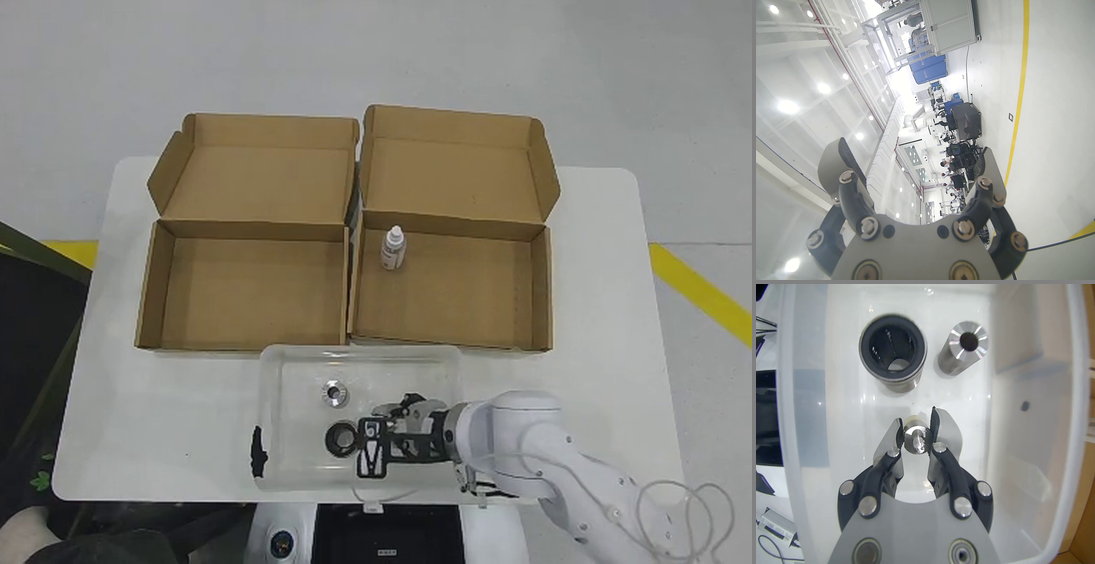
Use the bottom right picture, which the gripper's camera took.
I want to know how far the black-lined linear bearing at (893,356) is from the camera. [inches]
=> 5.7
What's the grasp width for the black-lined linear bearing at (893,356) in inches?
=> 2.0
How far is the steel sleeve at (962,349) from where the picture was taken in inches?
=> 4.5
